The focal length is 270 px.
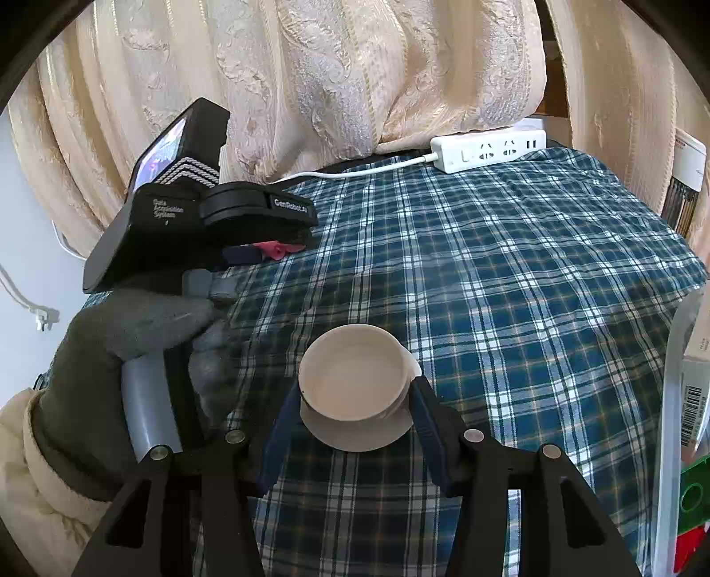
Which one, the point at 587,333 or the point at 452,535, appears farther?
the point at 587,333

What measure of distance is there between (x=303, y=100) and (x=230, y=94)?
0.146 metres

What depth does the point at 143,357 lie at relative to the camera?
0.092 metres

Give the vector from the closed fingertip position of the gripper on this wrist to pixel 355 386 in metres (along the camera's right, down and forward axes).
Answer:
(-0.002, -0.005, -0.015)

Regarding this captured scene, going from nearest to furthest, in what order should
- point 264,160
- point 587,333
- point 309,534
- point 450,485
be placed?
point 450,485 < point 309,534 < point 587,333 < point 264,160

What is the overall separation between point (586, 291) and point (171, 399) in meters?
0.242

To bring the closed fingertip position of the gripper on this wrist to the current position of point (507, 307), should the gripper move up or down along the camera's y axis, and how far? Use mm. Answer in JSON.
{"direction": "up", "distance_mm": 40}

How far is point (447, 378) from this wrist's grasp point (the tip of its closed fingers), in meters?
0.046

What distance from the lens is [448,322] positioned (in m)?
0.155

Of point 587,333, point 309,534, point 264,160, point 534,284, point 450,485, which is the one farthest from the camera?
point 264,160

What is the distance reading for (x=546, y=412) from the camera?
103 mm

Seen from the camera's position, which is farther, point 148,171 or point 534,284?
point 534,284

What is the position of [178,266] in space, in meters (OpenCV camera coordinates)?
(-0.076, -0.020, 0.098)

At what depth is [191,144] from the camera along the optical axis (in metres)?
0.100

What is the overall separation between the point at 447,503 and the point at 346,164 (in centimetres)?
43.7

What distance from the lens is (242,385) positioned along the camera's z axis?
16.6 cm

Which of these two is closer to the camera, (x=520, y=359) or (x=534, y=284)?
(x=520, y=359)

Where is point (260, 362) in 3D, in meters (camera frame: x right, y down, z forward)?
(-0.065, 0.033, 0.176)

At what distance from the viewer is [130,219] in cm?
6.4

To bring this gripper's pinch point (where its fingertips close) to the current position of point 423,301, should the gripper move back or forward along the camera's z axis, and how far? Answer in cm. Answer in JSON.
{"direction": "forward", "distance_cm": 4.2}

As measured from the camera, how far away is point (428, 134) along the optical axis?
0.297m

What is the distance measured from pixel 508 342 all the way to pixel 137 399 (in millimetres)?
189

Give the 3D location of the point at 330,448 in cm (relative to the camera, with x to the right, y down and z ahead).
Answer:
(-1.3, 6.8, 12.6)

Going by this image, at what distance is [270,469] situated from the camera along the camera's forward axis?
75mm

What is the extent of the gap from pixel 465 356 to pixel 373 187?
0.827ft

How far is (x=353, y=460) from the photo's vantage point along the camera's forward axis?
4.67 inches

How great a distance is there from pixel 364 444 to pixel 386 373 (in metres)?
0.033
